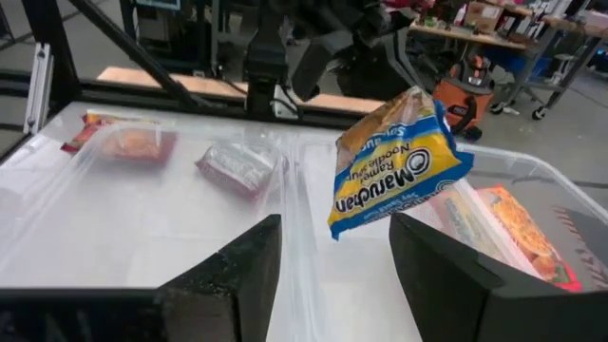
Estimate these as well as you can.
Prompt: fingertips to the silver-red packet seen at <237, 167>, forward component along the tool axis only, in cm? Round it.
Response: 34 centimeters

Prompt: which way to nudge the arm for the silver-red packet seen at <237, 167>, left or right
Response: Left

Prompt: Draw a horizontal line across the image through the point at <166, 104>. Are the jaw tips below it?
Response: Yes

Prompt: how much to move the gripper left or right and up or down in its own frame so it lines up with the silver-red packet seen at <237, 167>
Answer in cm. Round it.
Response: Left 11 centimeters, down 10 centimeters

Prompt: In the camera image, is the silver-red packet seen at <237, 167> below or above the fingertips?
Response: Above

